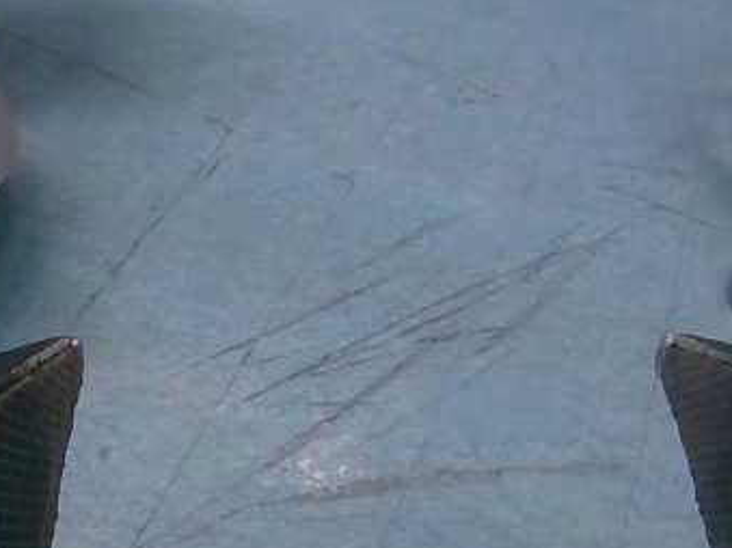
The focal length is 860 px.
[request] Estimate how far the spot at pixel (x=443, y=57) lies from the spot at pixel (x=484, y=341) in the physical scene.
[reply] about 10.1 centimeters
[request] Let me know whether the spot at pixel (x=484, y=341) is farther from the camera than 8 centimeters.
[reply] yes
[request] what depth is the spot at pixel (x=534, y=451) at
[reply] about 15.6 centimeters
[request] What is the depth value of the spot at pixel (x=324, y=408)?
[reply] about 16.0 centimeters
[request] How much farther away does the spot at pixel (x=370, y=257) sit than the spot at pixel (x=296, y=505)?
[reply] about 4.1 centimeters
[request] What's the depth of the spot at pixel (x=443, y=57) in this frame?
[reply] about 24.2 centimeters
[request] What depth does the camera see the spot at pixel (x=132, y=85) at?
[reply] about 22.7 centimeters
